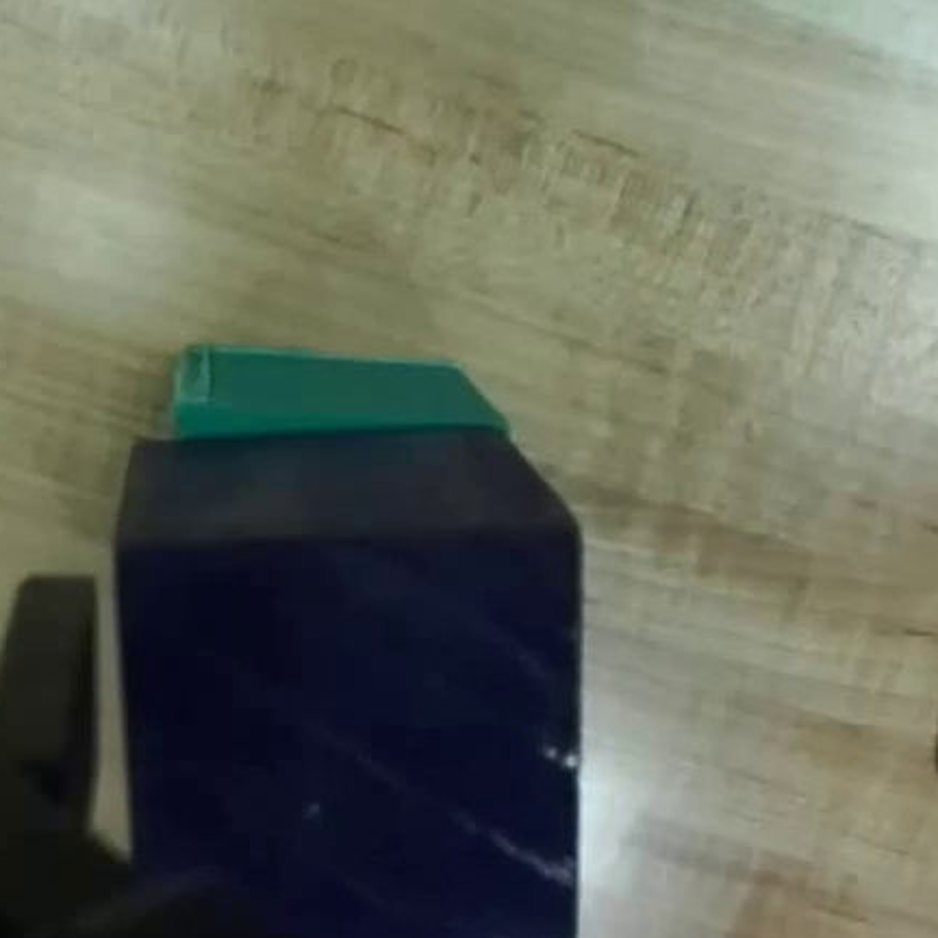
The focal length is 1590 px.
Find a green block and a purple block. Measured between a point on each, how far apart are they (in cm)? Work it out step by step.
Green block: at (341, 394), depth ≈ 23.1 cm
Purple block: at (352, 728), depth ≈ 16.4 cm
Offset in the image plane ≈ 3.8 cm
Depth offset = 23.1 − 16.4 = 6.7 cm
Total distance = √(offset in the image plane² + depth offset²) = √(3.8² + 6.7²) = 7.7 cm
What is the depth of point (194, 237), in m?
0.253
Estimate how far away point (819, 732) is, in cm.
27.3
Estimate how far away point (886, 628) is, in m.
0.269
